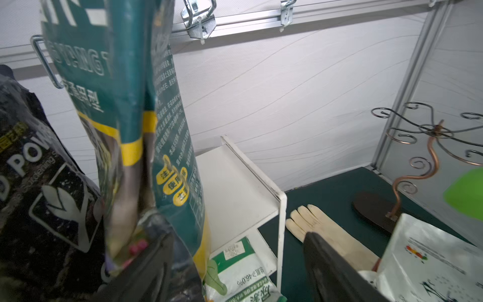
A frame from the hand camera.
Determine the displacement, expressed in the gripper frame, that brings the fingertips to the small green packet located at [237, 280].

0.1 inches to the left, 9.2 inches down, 3.9 inches forward.

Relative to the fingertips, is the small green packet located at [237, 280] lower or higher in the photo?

Lower.

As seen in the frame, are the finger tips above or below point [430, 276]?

Above.

